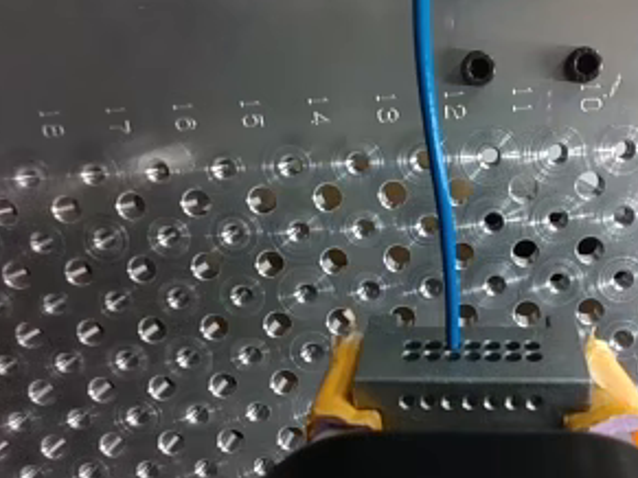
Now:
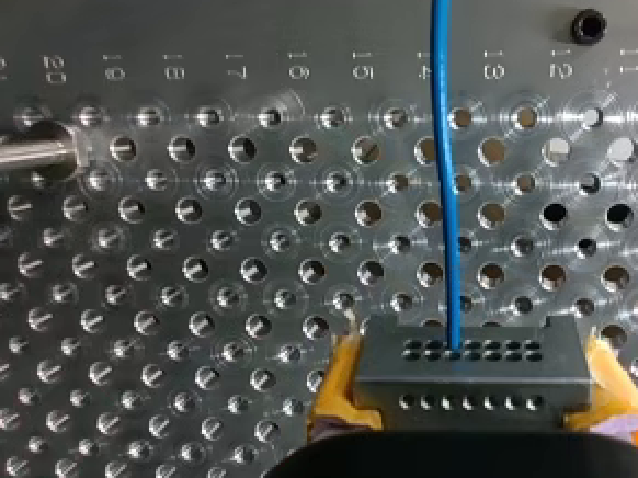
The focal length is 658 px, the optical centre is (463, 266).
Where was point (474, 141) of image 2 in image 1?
[374, 185]
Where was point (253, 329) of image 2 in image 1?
[158, 391]
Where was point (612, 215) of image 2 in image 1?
[519, 251]
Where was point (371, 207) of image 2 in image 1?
[273, 256]
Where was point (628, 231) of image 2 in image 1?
[534, 266]
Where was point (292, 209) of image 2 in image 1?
[188, 264]
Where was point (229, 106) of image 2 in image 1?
[114, 163]
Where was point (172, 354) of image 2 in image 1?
[73, 422]
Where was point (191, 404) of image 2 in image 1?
[98, 472]
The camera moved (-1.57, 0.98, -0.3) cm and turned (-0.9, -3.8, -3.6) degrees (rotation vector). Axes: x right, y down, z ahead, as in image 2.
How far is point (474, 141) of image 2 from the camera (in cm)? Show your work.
In image 1: (374, 185)
Lens distortion: small
Without the rotation = (374, 185) rotated by (0.9, 3.8, 3.6) degrees = (423, 171)
Shift in x = 423 - 474 = -51 px
Pixels from centre = 423 - 463 = -40 px
Depth = (focal length × move right - pixels from centre × move ahead) / shift = (658 × (-1.57) - (-40) × (-0.3)) / (-51) = (-1033.06 - 12) / (-51) = -1045.06 / (-51) = 20.5 cm
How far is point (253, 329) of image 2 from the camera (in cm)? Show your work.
In image 1: (158, 391)
Lens distortion: small
Without the rotation = (158, 391) rotated by (0.9, 3.8, 3.6) degrees = (204, 360)
Shift in x = 204 - 253 = -49 px
Pixels from centre = 204 - 463 = -259 px
Depth = (focal length × move right - pixels from centre × move ahead) / shift = (658 × (-1.57) - (-259) × (-0.3)) / (-49) = (-1033.06 - 77.7) / (-49) = -1110.76 / (-49) = 22.7 cm
